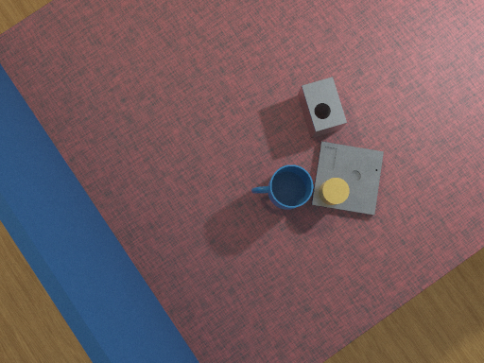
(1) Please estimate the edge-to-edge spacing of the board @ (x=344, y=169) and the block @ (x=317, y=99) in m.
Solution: 0.015 m
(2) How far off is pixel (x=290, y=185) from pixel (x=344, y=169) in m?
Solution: 0.121 m
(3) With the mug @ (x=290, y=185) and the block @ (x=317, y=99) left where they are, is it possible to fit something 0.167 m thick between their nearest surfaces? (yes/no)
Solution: No
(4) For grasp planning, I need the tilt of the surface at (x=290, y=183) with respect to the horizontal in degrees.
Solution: 0°
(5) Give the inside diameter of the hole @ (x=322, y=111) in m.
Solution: 0.034 m
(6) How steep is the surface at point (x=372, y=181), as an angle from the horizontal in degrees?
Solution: 0°
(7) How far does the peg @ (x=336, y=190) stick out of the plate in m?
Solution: 0.054 m
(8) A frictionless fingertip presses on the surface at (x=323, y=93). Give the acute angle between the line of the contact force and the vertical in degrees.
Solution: 0°
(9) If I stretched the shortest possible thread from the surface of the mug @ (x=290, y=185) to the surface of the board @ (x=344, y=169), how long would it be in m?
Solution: 0.013 m
